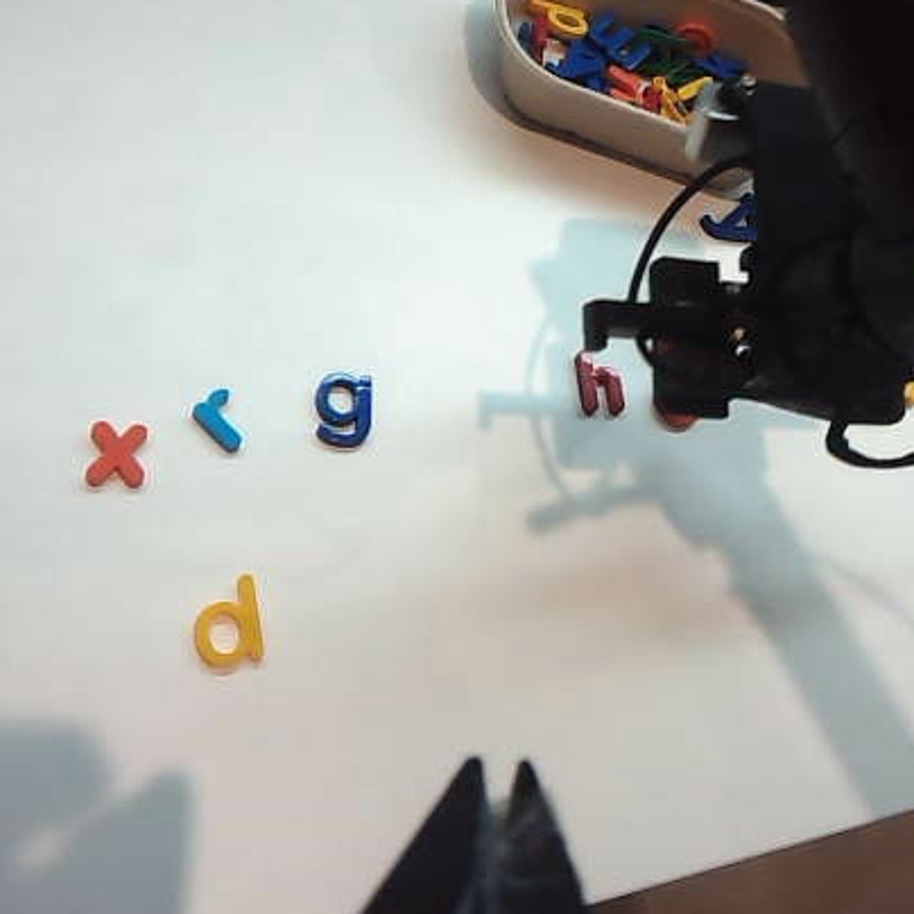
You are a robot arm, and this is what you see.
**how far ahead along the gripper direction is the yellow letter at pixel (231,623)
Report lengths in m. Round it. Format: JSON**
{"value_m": 0.23}

